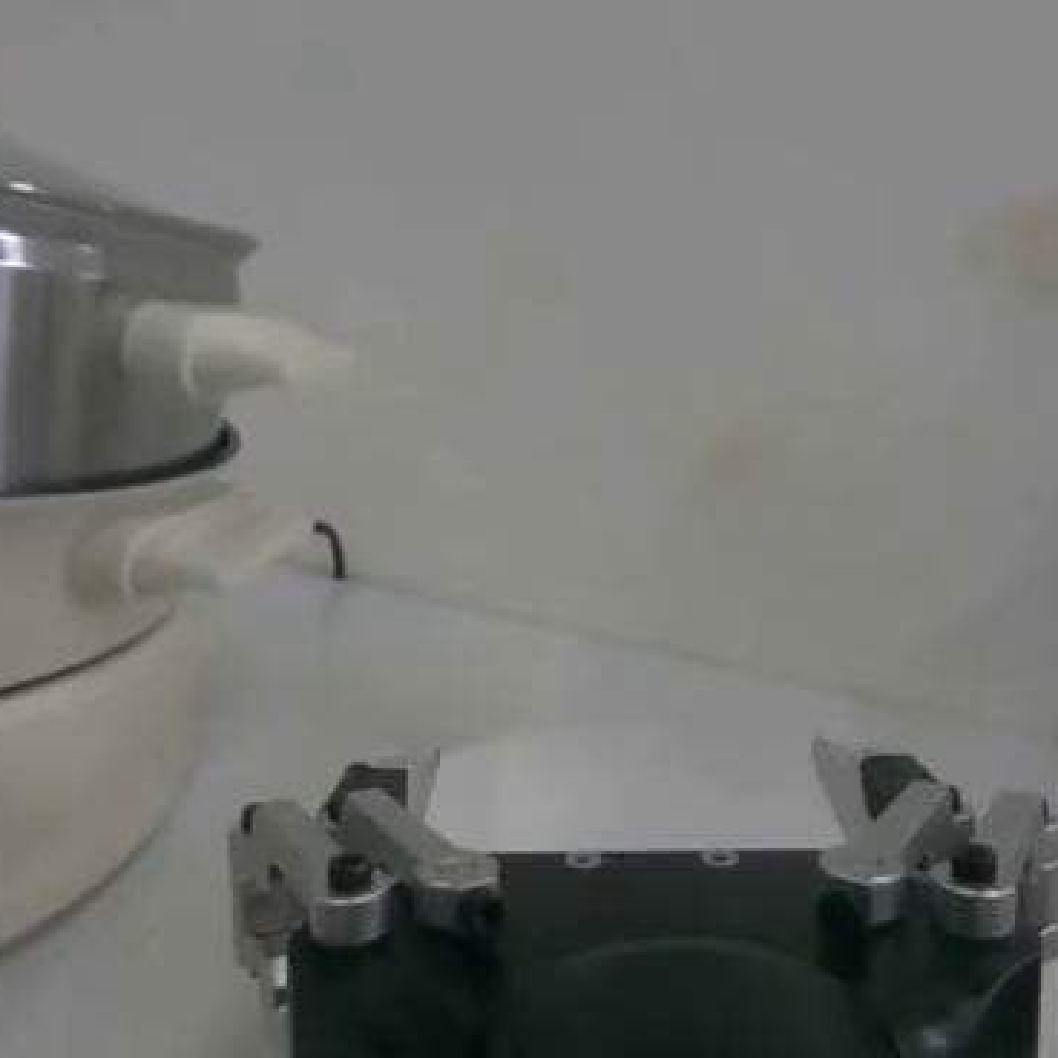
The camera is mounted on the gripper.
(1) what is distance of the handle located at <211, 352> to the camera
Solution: 9.9 inches
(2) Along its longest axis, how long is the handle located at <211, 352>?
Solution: 2.6 inches
